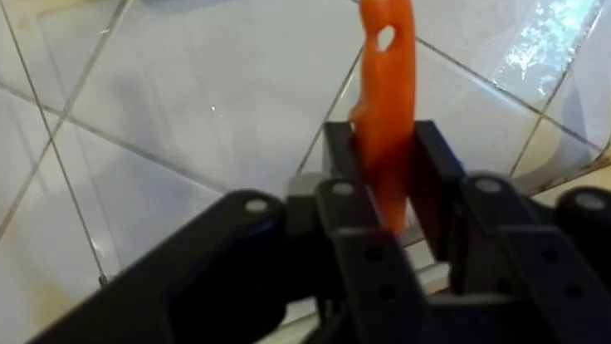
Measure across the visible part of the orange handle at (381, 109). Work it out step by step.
Real size ~ 1.6 cm
Endpoints: (353, 107), (415, 112)
Size in the image = sqrt((415 - 353)**2 + (112 - 107)**2) = 62 px
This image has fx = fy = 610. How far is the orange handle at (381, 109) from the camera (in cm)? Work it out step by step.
Distance = focal length * real size / size in the image = 610 * 1.6 / 62 = 15.7 cm
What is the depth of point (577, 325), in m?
0.08
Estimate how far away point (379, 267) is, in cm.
9.5
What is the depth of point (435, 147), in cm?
15.0
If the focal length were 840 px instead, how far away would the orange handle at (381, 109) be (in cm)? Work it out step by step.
Distance = focal length * real size / size in the image = 840 * 1.6 / 62 = 21.7 cm
